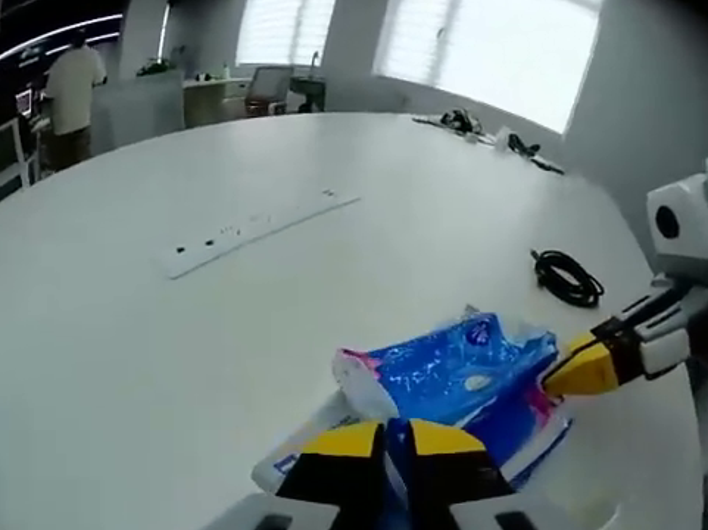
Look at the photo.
Question: please estimate depth for the point at 501,339
(A) 36.2 centimeters (B) 18.6 centimeters
Answer: B

Question: Tell me the distance from the viewpoint to the point at 529,130.
(A) 328.4 centimeters (B) 188.5 centimeters
Answer: B

Question: what is distance of the point at 511,168 to the camera
(A) 50.3 centimeters (B) 90.3 centimeters
Answer: B

Question: i need the depth for the point at 376,240
(A) 212.8 centimeters (B) 36.1 centimeters (C) 117.8 centimeters (D) 65.2 centimeters
Answer: B

Question: Estimate the distance between the camera and the point at 298,223.
(A) 4.8 centimeters (B) 18.6 centimeters (C) 9.5 centimeters (D) 36.7 centimeters
Answer: D

Question: Checking: how far is the point at 443,209 from my camera right now?
(A) 24.4 centimeters (B) 47.2 centimeters
Answer: B

Question: Quick sanity check: the point at 242,223 more than 18 centimeters out from the camera?
(A) Yes (B) No
Answer: A

